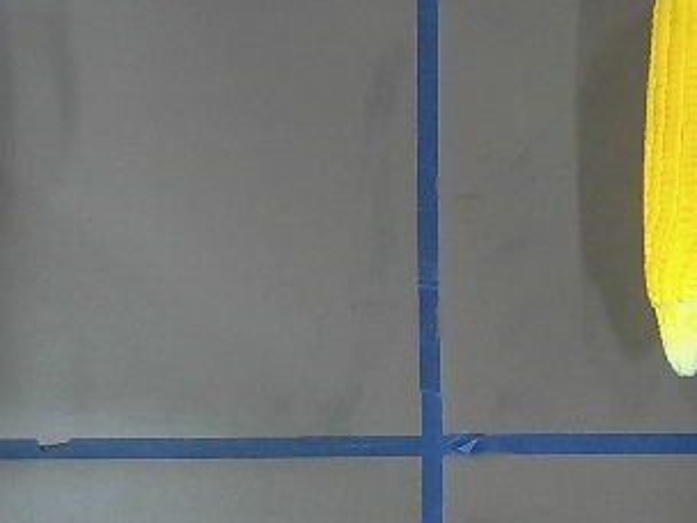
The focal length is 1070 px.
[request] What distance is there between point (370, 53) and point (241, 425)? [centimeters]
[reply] I get 18.8 cm.
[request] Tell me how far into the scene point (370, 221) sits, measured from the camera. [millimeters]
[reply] The depth is 512 mm.
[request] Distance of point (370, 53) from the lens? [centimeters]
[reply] I'd estimate 51.4 cm.
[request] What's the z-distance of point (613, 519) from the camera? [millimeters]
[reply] 504 mm.
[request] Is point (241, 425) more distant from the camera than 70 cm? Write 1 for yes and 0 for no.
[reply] 0
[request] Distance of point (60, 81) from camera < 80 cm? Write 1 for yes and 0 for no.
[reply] 1
